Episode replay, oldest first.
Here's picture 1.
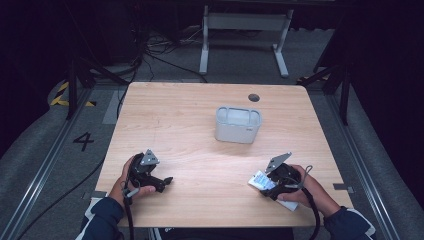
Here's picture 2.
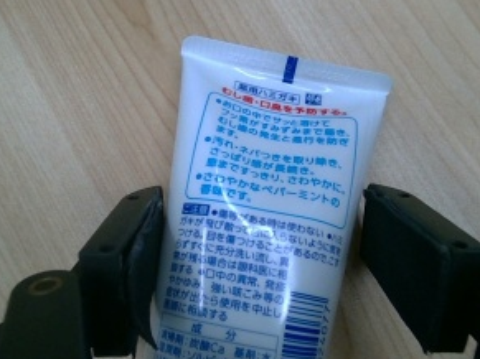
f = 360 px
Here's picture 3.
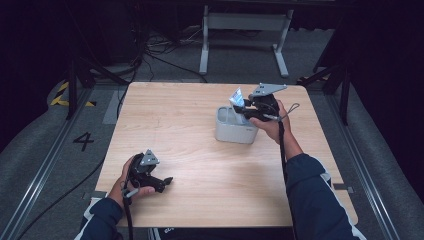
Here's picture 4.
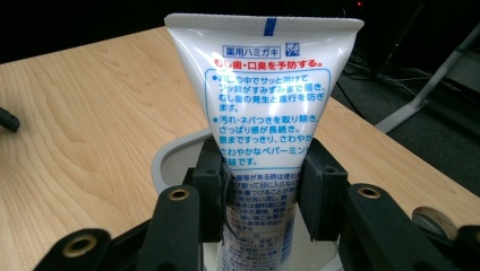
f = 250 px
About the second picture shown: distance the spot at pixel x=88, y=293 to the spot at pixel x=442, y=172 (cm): 10.4
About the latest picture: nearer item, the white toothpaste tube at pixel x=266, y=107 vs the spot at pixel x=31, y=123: white toothpaste tube at pixel x=266, y=107
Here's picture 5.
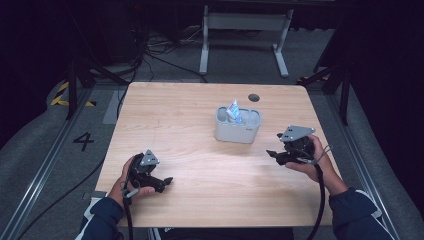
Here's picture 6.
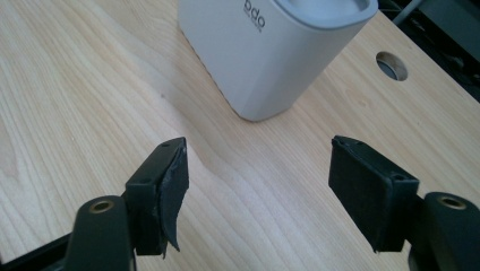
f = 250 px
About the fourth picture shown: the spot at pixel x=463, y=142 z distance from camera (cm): 137.1
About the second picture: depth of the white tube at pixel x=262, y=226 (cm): 7.8
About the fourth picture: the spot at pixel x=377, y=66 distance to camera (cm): 172.0
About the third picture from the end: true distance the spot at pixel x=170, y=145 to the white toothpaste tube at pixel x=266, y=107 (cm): 10.2
